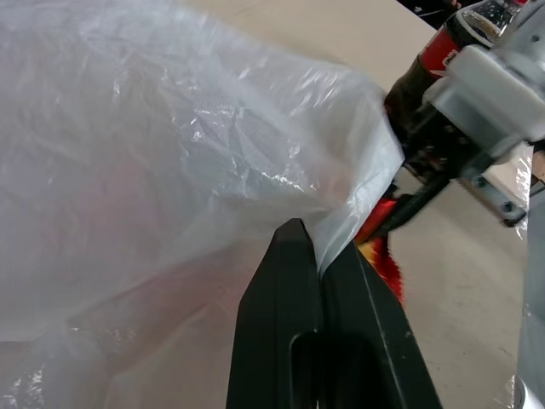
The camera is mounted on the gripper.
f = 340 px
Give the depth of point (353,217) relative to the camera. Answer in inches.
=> Seen from the camera, point (353,217) lies at a depth of 3.1 in.
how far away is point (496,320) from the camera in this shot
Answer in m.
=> The camera sees point (496,320) at a depth of 0.264 m.
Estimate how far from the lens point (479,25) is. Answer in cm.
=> The depth of point (479,25) is 27.3 cm.
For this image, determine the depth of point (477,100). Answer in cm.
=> In this image, the depth of point (477,100) is roughly 13.4 cm.
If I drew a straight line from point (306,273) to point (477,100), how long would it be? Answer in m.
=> A straight line from point (306,273) to point (477,100) would be 0.117 m long.
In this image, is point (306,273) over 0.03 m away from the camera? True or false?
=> true
